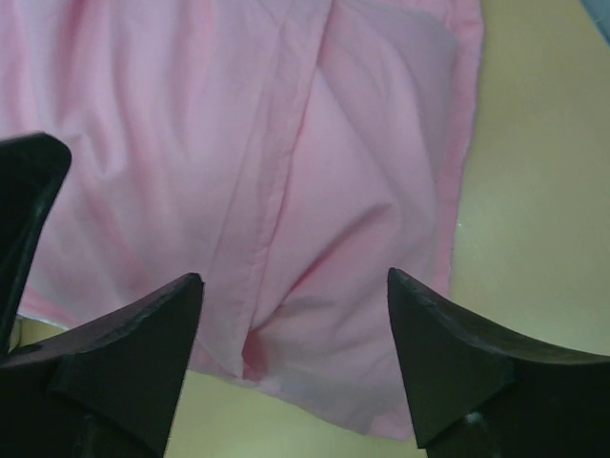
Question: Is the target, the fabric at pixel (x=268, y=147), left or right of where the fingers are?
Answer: left

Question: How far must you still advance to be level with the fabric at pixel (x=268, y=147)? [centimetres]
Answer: 10.2

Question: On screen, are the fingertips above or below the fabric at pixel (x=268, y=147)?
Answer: below

